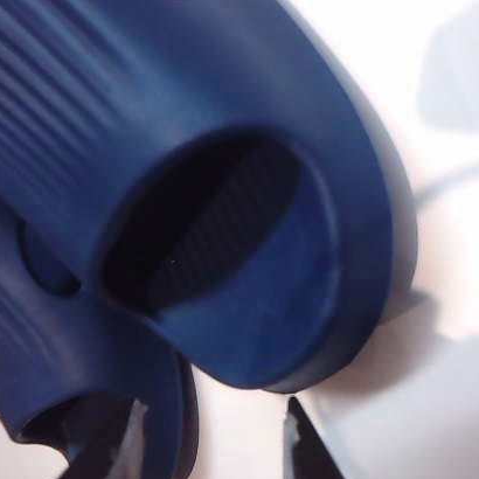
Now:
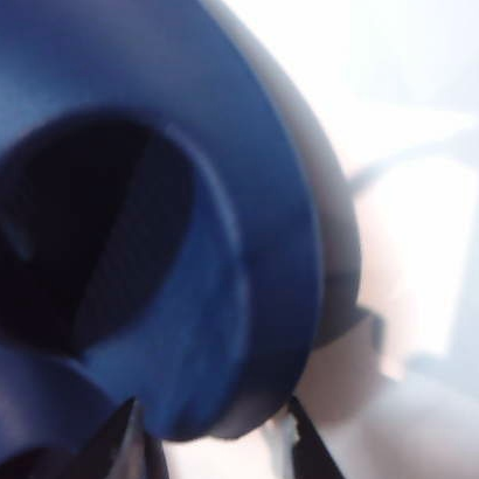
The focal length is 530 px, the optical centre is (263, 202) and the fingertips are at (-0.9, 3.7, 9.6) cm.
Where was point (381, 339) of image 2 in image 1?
[435, 319]
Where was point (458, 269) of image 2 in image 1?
out of view
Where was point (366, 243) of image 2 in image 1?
[426, 241]
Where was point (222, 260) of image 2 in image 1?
[317, 249]
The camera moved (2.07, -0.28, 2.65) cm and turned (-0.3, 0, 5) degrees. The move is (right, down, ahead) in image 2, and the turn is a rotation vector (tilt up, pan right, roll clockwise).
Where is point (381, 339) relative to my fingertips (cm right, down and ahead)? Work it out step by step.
Same point in image 1: (435, 319)
Lens distortion: small
With the camera's turn undone = (435, 319) rotated by (0.3, 0, -5) degrees = (444, 301)
Disparity in x = 444 - 381 = 63 px
Pixels from centre = 444 - 263 = 181 px
Depth = (focal length × move right - pixels from centre × move ahead) / disparity = (530 × 2.07 - 181 × 2.65) / 63 = (1097.1 - 479.65) / 63 = 617.45 / 63 = 9.8 cm
Right of the camera = (x - centre x) × depth / focal length = (381 - 263) × 9.8 / 530 = 2.2 cm
Down from the camera = (y - centre y) × depth / focal length = (339 - 202) × 9.8 / 530 = 2.5 cm
From the fingertips = (right, down, depth) - fingertips = (2.2, 2.5, 9.8) - (-0.9, 3.7, 9.6) = (3.1, -1.2, 0.2) cm
Would the fingertips close on that exact spot? maybe
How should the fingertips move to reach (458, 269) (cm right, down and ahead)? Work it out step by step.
Same point in image 1: out of view, so can't triangulate
Depth ≈ 9.0 cm
Right of the camera = (x - centre x) × depth / focal length = (458 - 263) × 9.0 / 530 = 3.3 cm
Down from the camera = (y - centre y) × depth / focal length = (269 - 202) × 9.0 / 530 = 1.1 cm
From the fingertips = (right, down, depth) - fingertips = (3.3, 1.1, 9.0) - (-0.9, 3.7, 9.6) = (4.2, -2.6, -0.6) cm
Would the fingertips close on that exact spot? no
